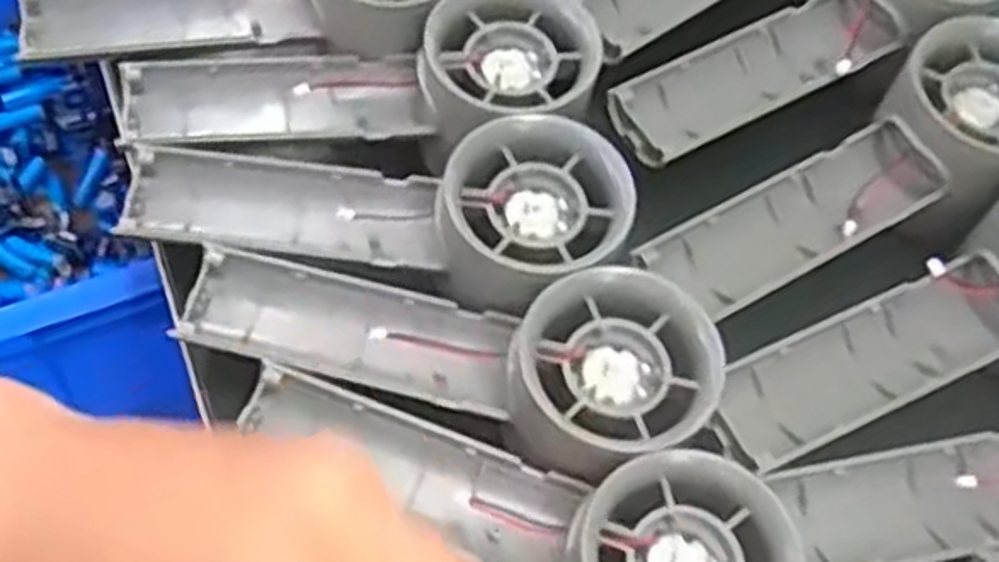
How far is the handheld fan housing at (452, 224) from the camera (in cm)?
33.6
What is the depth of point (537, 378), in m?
0.30
